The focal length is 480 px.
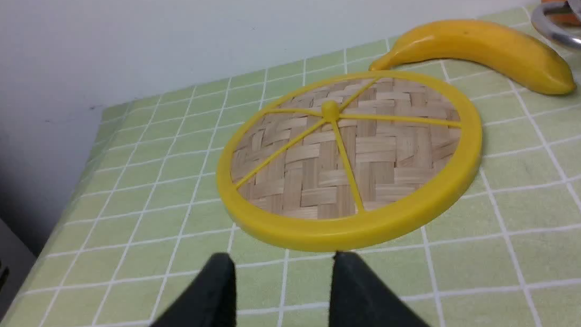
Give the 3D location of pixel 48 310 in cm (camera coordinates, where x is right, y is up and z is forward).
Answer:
(-18.4, -11.2, 36.0)

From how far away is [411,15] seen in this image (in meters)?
0.54

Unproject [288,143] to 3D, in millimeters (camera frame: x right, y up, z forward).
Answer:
(-2, 17, 403)

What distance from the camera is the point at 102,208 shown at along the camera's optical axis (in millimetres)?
447

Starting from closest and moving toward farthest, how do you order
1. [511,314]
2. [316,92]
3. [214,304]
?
[214,304] < [511,314] < [316,92]

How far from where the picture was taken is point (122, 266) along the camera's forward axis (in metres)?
0.38

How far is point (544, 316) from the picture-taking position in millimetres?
258

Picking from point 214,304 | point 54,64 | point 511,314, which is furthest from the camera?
point 54,64

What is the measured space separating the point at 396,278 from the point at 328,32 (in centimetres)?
34.3

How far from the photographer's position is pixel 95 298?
356mm

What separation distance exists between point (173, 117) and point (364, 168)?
282 millimetres

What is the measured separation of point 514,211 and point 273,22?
34.7cm

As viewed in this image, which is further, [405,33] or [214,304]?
[405,33]

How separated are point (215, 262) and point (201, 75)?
51.9cm

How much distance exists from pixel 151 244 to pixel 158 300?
0.203 feet

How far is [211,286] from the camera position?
0.312ft

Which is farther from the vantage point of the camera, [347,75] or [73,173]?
[73,173]

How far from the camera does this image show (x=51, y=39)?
22.63 inches

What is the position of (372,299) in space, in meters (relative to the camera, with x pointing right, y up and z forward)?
(0.015, -0.026, 0.091)

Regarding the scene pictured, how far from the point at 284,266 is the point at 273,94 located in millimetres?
248

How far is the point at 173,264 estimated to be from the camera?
0.36m

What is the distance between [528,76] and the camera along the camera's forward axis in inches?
15.92
